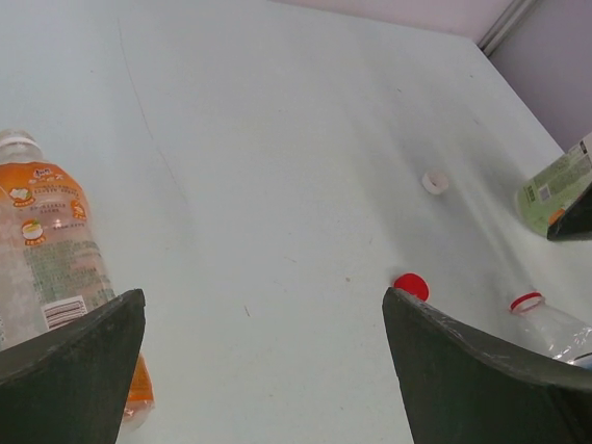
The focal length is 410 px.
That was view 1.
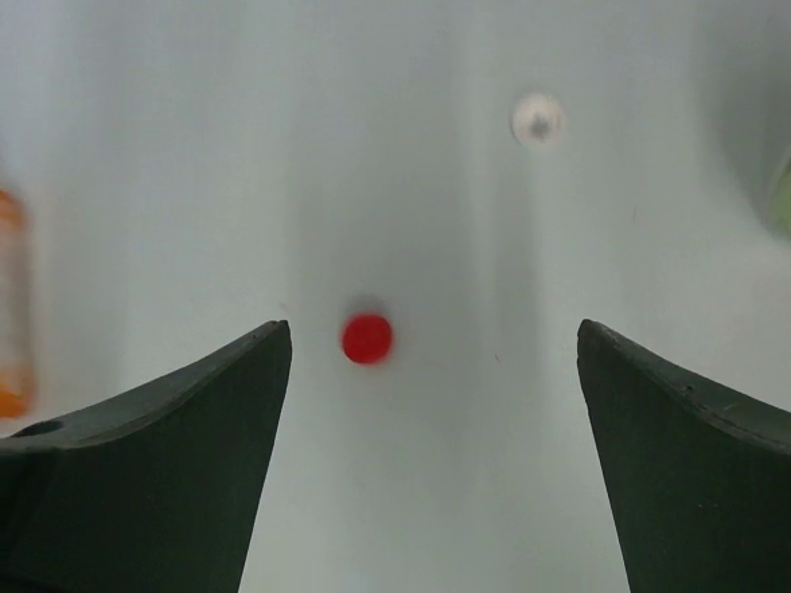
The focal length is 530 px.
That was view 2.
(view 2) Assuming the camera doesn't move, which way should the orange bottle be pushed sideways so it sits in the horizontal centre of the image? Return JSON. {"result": "right"}
